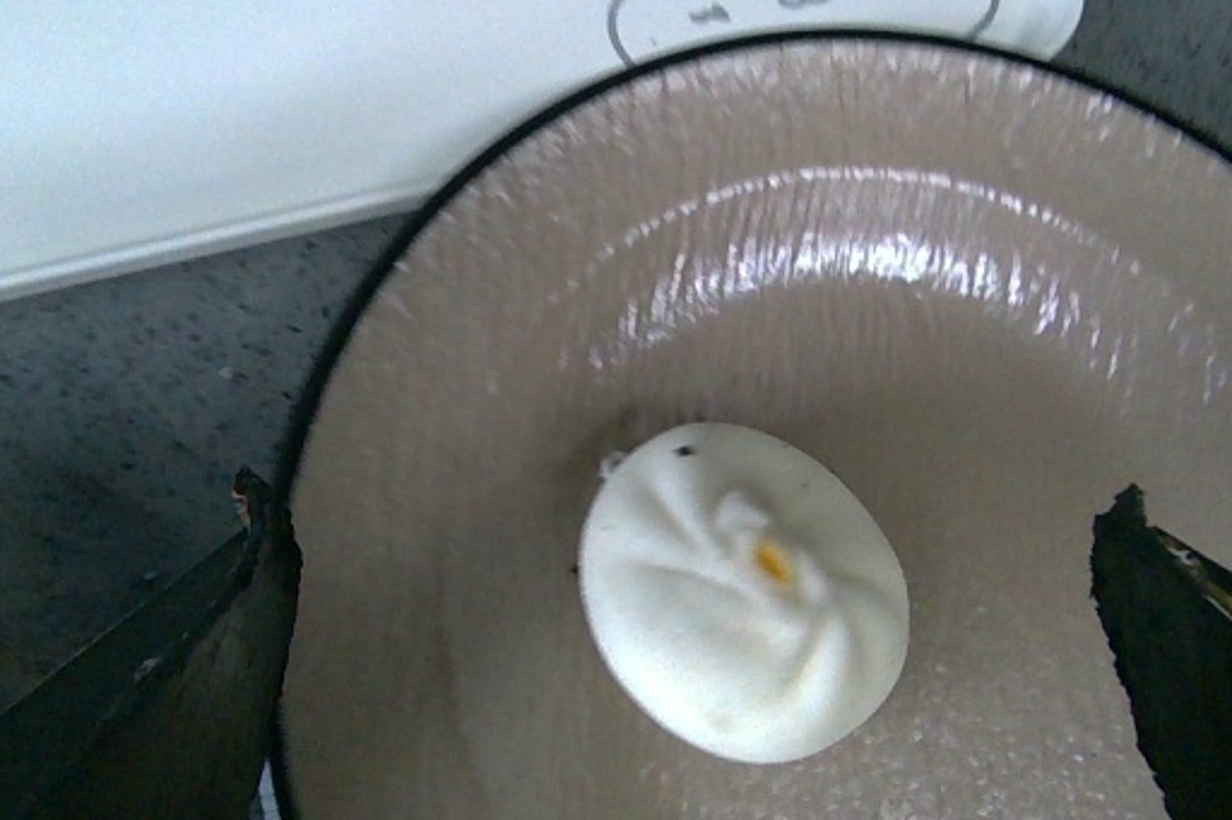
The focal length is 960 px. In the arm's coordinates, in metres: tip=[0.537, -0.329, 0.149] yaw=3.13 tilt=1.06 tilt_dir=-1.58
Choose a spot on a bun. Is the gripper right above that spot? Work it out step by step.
Bun: pixel (744, 590)
Going straight down, the gripper lands at: (643, 671)
Offset right in the image ≈ 0.016 m
Offset up in the image ≈ 0.012 m
Image right, in the arm's axes = (cos(yaw), sin(yaw)) = (cos(3.13), sin(3.13)) = (-1.000, 0.012)
Image up, in the arm's axes = (-sin(yaw), cos(yaw)) = (-0.012, -1.000)
Move = offset right · image right + offset up · image up = 0.016 · (-1.000, 0.012) + 0.012 · (-0.012, -1.000) = (-0.016, -0.012) m
Target = tip + move = (0.537, -0.329) + (-0.016, -0.012) = (0.521, -0.341) m
Length of the move = √((-0.016)² + (-0.012)²) = 0.02000 m
Lined up (within 0.02 m)? 0.02000 ≥ 0.02, so no
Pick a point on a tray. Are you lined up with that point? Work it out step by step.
Tray: pixel (314, 20)
Going straight down, the gripper lands at: (643, 671)
Offset right in the image ≈ -0.084 m
Offset up in the image ≈ 0.168 m
Image right, in the arm's axes = (cos(yaw), sin(yaw)) = (cos(3.13), sin(3.13)) = (-1.000, 0.012)
Image up, in the arm's axes = (-sin(yaw), cos(yaw)) = (-0.012, -1.000)
Move = offset right · image right + offset up · image up = -0.084 · (-1.000, 0.012) + 0.168 · (-0.012, -1.000) = (0.082, -0.169) m
Target = tip + move = (0.537, -0.329) + (0.082, -0.169) = (0.619, -0.498) m
Length of the move = √(0.082² + (-0.169)²) = 0.188 m
Lined up (within 0.02 m)? 0.188 ≥ 0.02, so no
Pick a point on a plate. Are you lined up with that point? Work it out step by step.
Plate: pixel (961, 234)
Going straight down, the gripper lands at: (643, 671)
Offset right in the image ≈ 0.065 m
Offset up in the image ≈ 0.086 m
Image right, in the arm's axes = (cos(yaw), sin(yaw)) = (cos(3.13), sin(3.13)) = (-1.000, 0.012)
Image up, in the arm's axes = (-sin(yaw), cos(yaw)) = (-0.012, -1.000)
Move = offset right · image right + offset up · image up = 0.065 · (-1.000, 0.012) + 0.086 · (-0.012, -1.000) = (-0.066, -0.085) m
Target = tip + move = (0.537, -0.329) + (-0.066, -0.085) = (0.471, -0.414) m
Length of the move = √((-0.066)² + (-0.085)²) = 0.108 m
Lined up (within 0.02 m)? 0.108 ≥ 0.02, so no
